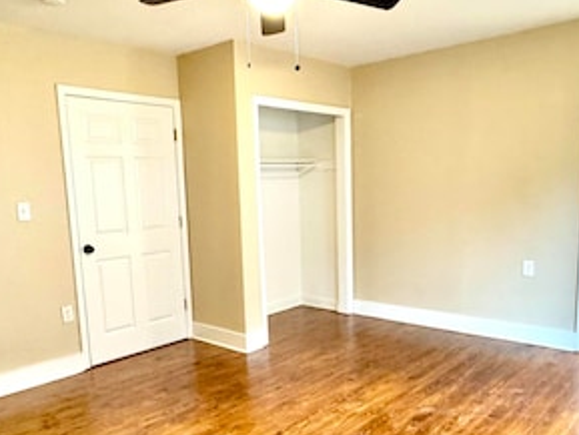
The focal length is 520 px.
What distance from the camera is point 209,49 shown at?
427 cm

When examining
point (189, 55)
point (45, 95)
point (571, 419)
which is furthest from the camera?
point (189, 55)

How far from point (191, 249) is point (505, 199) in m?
2.69

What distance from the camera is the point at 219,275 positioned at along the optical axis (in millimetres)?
4404

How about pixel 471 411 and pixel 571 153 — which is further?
pixel 571 153

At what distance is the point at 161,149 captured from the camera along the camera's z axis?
14.6 feet

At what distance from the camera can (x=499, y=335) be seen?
4.34 m

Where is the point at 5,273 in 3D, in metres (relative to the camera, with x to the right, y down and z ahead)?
(-1.93, 0.40, 3.56)

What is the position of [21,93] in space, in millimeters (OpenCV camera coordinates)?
(-1801, -809, 3649)

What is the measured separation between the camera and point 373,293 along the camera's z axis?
5228 millimetres

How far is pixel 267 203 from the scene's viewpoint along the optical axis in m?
5.57

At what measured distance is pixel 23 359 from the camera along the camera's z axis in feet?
11.9

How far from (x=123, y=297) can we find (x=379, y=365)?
210cm

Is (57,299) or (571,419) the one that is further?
(57,299)

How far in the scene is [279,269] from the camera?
5678 mm

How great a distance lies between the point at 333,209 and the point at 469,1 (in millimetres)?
2553

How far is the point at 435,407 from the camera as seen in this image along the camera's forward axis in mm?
3032

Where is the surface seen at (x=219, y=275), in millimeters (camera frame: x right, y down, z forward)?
(-590, 515, 4404)

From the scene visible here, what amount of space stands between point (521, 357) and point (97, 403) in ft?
10.0

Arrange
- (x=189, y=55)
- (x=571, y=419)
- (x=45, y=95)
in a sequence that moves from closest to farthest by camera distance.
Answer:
(x=571, y=419), (x=45, y=95), (x=189, y=55)

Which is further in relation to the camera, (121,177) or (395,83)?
(395,83)

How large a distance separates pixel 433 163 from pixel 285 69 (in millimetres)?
1533

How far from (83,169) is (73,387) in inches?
62.3
